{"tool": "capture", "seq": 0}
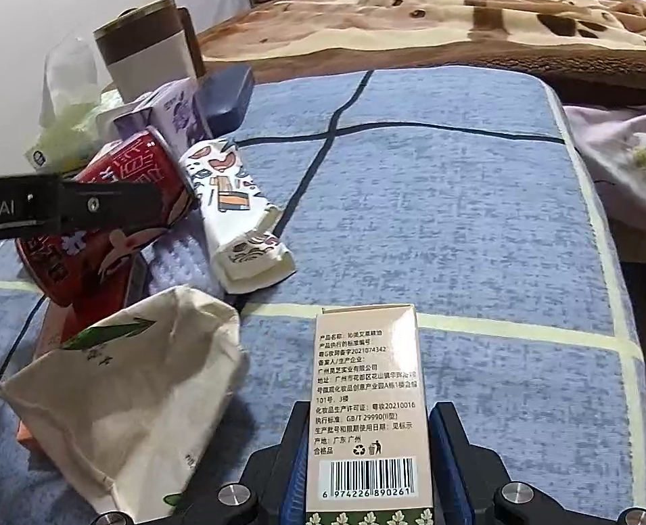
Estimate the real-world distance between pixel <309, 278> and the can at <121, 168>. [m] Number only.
0.098
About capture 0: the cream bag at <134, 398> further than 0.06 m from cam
yes
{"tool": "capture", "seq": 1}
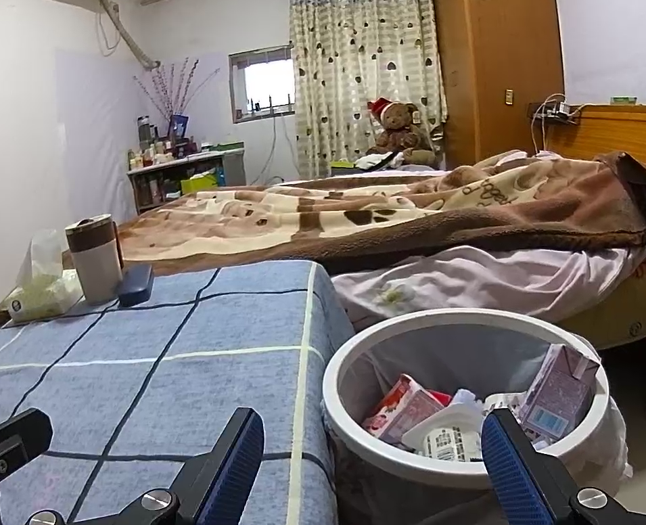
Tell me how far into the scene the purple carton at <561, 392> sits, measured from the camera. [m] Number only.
0.261
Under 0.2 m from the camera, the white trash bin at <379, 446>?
no
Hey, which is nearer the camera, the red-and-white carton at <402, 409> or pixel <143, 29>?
red-and-white carton at <402, 409>
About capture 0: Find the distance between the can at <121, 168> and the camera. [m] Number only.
0.165
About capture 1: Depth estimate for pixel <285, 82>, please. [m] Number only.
2.799
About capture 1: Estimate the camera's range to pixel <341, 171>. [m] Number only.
2.644
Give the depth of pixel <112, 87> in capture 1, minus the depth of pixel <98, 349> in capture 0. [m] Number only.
2.188
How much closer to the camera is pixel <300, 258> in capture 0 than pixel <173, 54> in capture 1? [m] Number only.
2.513
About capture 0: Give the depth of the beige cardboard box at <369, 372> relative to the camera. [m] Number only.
0.106
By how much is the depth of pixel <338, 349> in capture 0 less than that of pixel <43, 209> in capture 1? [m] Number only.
1.602
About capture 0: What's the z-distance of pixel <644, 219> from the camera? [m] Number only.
0.362
